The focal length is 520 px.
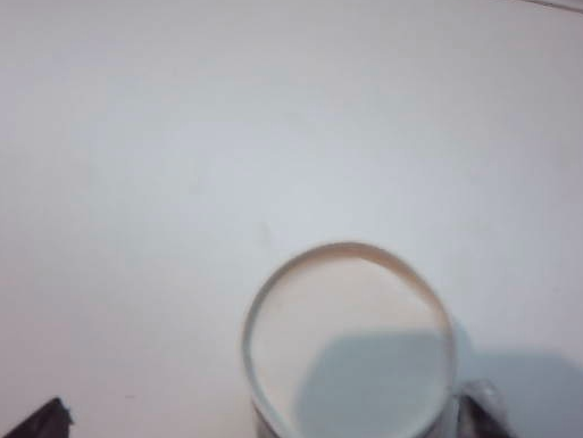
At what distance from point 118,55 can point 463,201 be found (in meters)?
0.210

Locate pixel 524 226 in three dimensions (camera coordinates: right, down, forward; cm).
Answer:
(10.6, 0.4, 23.1)

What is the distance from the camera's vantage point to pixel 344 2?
11.95 inches

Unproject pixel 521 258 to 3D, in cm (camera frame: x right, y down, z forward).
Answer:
(10.1, 1.8, 22.5)

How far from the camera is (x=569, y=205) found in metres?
0.234

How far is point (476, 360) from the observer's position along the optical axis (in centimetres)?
20.9

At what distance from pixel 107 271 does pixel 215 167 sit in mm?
70

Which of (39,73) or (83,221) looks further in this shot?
(39,73)

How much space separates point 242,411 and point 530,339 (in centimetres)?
12.0

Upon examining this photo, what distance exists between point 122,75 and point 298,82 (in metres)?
0.101

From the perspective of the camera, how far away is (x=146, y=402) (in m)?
0.215

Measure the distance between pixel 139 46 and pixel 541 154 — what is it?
22.9cm

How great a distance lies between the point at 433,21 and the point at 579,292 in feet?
0.549

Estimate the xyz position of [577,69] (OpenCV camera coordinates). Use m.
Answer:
(0.151, -0.079, 0.266)

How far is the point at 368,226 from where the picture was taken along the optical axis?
239 millimetres

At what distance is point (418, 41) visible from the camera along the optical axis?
0.285 m

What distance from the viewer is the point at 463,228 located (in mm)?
234

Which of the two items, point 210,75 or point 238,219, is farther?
point 210,75

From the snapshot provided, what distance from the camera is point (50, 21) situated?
321 mm

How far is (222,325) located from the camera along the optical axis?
22.6 centimetres

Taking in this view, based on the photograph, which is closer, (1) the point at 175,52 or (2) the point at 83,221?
(2) the point at 83,221

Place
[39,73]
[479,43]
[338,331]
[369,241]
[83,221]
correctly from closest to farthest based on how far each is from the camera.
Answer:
[338,331] → [369,241] → [83,221] → [479,43] → [39,73]

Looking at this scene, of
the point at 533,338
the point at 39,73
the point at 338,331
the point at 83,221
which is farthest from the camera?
the point at 39,73
